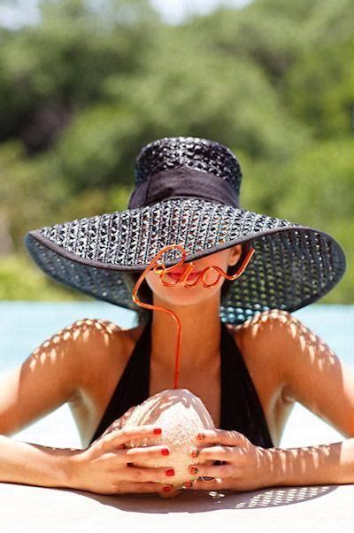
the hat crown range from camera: 2.02 m
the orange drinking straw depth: 1.84 m
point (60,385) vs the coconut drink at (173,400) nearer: the coconut drink at (173,400)
